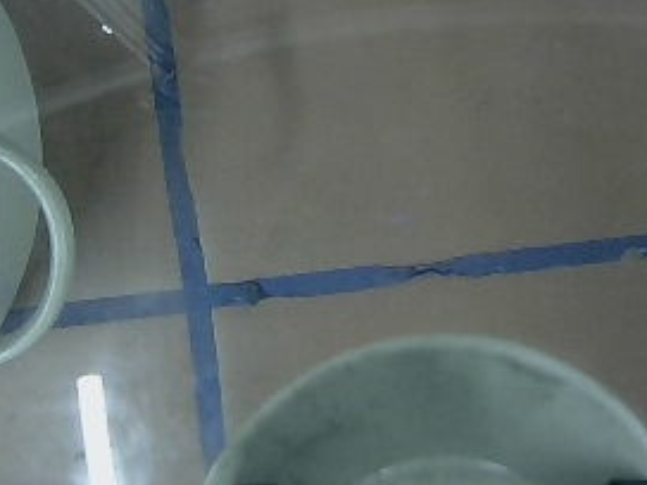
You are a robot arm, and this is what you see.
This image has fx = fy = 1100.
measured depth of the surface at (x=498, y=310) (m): 0.446
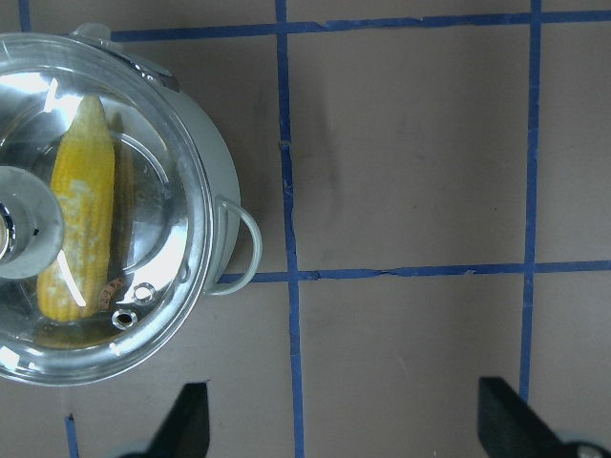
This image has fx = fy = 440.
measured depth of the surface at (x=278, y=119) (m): 0.421
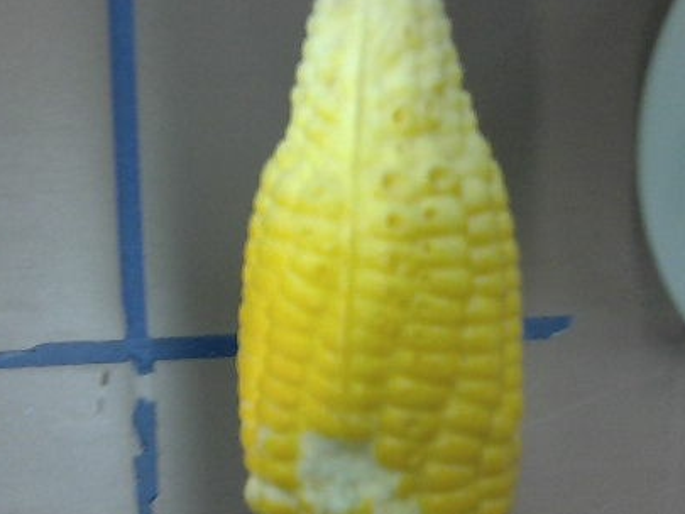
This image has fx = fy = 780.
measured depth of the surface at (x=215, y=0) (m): 0.307
